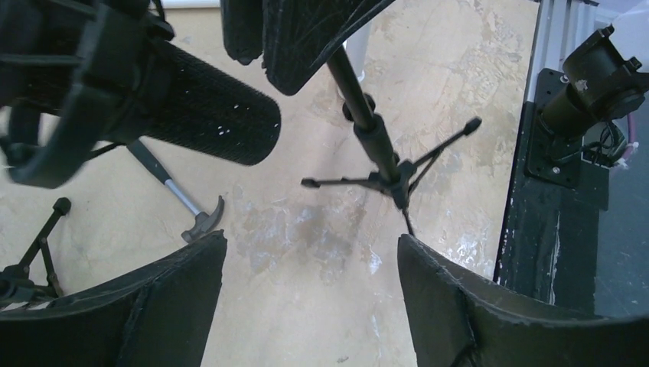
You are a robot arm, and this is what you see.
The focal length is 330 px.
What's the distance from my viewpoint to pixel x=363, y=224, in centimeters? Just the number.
41.0
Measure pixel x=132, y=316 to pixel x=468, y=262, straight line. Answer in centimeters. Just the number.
39.3
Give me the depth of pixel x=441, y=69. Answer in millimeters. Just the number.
517
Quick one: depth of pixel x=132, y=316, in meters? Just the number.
0.075
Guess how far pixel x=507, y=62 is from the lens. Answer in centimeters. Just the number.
53.1
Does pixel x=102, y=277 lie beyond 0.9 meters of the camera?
No
